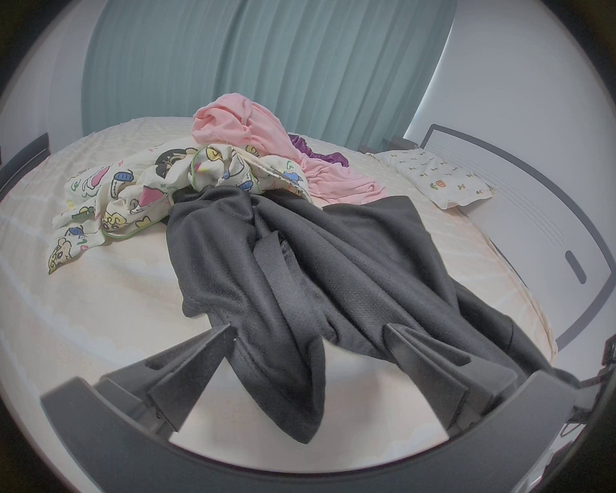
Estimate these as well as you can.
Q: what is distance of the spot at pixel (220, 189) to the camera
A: approx. 14.4 cm
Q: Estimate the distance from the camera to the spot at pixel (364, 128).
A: approx. 121.8 cm
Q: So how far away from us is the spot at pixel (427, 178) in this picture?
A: approx. 66.0 cm
